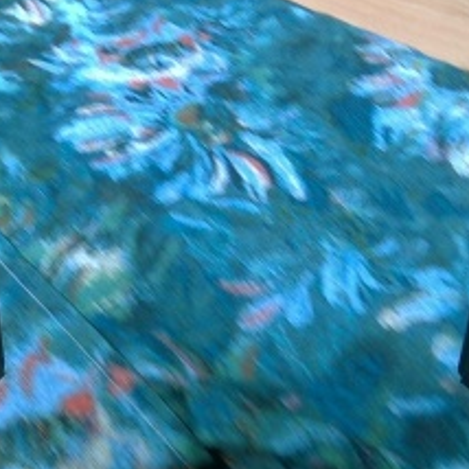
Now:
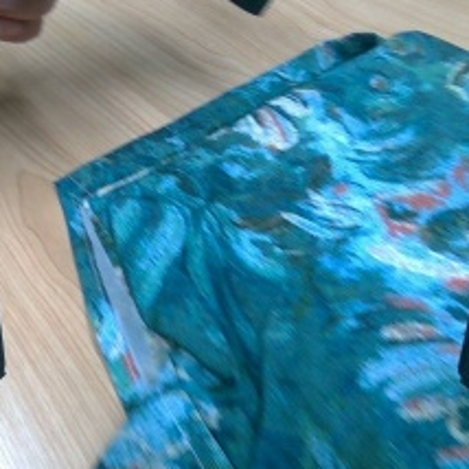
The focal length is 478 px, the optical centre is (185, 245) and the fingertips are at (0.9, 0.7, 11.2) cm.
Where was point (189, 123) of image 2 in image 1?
out of view
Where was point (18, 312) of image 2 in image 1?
out of view
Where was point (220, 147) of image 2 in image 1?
out of view
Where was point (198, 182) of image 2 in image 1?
out of view
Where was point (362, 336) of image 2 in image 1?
[64, 116]
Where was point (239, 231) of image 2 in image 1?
out of view
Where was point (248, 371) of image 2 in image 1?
out of view
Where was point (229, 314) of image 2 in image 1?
out of view
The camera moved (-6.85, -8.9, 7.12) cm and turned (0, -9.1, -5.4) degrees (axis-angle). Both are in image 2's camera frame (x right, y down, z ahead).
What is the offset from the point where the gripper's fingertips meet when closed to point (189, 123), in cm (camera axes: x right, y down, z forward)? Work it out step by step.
Same point in image 1: out of view, so can't triangulate
Estimated depth ≈ 22.3 cm
Right of the camera = (x − centre x) × depth / focal length = (189 − 185) × 22.3 / 478 = 0.2 cm
Down from the camera = (y − centre y) × depth / focal length = (123 − 245) × 22.3 / 478 = -5.7 cm
Offset = (right, down, depth) − fingertips = (0.2, -5.7, 22.3) − (0.9, 0.7, 11.2) = (-0.7, -6.4, 11.1) cm
Would the fingertips close on that exact spot? no
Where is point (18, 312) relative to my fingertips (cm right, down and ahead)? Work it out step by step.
Same point in image 1: out of view, so can't triangulate
Estimated depth ≈ 17.1 cm
Right of the camera = (x − centre x) × depth / focal length = (18 − 185) × 17.1 / 478 = -6.0 cm
Down from the camera = (y − centre y) × depth / focal length = (312 − 245) × 17.1 / 478 = 2.4 cm
Offset = (right, down, depth) − fingertips = (-6.0, 2.4, 17.1) − (0.9, 0.7, 11.2) = (-6.9, 1.7, 5.9) cm
Would the fingertips close on that exact spot? no
